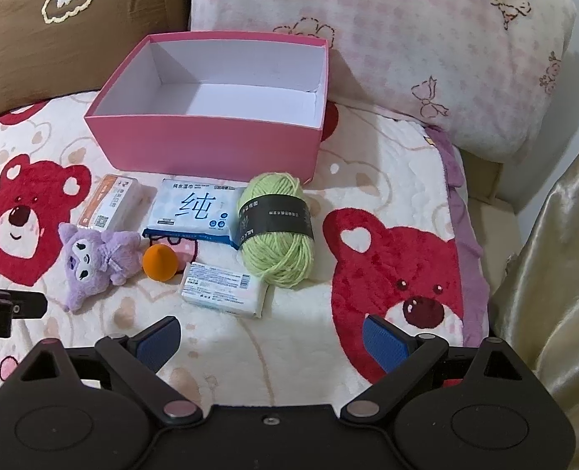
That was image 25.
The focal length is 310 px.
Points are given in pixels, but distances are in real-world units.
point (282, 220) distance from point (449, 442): 254 millimetres
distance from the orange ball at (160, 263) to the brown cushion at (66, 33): 478 millimetres
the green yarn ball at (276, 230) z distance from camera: 283 millimetres
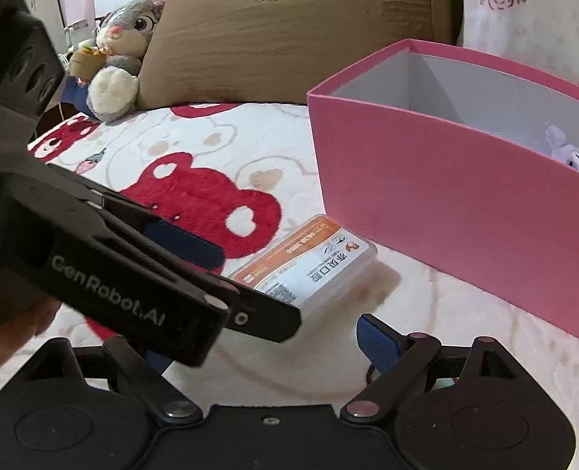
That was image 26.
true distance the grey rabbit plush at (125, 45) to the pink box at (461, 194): 762 millimetres
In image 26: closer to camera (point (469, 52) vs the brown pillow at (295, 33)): Point (469, 52)
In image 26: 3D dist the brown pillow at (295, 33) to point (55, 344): 416 millimetres
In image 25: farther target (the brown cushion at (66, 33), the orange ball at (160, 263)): The brown cushion
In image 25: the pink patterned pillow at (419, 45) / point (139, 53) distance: 420 millimetres
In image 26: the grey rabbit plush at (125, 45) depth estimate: 562 millimetres
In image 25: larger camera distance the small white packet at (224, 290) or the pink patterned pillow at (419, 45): The pink patterned pillow
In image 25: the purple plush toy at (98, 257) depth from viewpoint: 294 millimetres
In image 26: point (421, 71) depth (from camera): 287 millimetres
